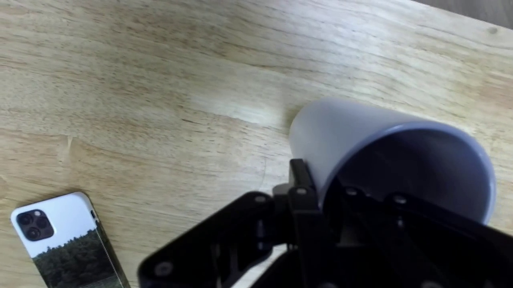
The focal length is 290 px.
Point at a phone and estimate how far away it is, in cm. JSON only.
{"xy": [56, 223], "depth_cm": 28.5}
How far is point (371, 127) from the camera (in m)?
0.13
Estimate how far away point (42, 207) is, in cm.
28.0
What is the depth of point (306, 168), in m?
0.16
